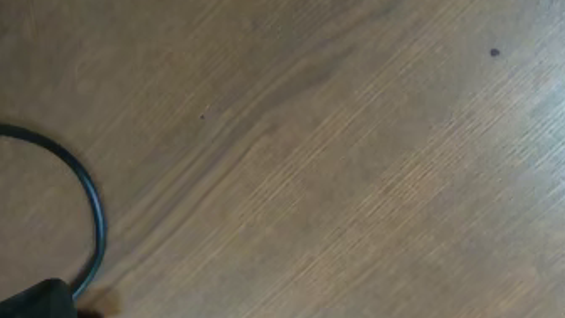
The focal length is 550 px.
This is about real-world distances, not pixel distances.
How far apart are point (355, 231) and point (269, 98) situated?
96 millimetres

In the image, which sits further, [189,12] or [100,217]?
[100,217]

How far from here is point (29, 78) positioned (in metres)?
0.322

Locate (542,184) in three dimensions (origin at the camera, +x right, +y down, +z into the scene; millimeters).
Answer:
(156, 15, 314)

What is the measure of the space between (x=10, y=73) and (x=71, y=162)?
0.196 ft

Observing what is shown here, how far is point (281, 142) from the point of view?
320 millimetres

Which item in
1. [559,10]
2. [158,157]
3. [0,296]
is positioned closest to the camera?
[559,10]

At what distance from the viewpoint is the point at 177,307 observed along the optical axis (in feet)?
1.168

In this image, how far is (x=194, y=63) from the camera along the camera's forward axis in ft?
1.021

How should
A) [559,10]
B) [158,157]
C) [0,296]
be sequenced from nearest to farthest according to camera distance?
[559,10] < [158,157] < [0,296]

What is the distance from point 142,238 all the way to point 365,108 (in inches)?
6.15

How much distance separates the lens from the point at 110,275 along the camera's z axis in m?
0.353

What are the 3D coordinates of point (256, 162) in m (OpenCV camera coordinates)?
(-0.014, 0.001, 0.325)

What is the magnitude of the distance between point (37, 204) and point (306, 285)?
0.168 metres

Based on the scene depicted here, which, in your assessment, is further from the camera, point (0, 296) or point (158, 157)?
point (0, 296)

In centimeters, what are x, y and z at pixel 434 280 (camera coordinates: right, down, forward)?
(9.5, 7.5, 33.7)

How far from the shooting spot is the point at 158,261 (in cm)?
34.8

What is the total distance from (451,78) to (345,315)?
0.531 feet

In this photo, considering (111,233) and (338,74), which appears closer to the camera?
(338,74)

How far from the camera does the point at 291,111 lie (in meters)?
0.314

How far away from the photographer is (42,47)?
0.316 metres

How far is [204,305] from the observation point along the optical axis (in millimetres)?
354
